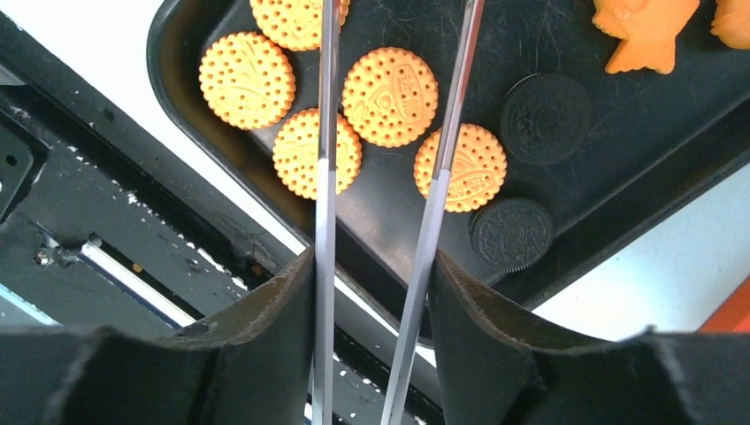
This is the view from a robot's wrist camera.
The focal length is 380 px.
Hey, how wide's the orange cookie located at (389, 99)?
4.7 cm

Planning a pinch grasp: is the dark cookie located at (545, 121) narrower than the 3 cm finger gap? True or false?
False

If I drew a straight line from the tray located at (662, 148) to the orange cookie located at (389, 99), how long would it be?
14.8 cm

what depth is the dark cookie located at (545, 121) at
18.9 cm

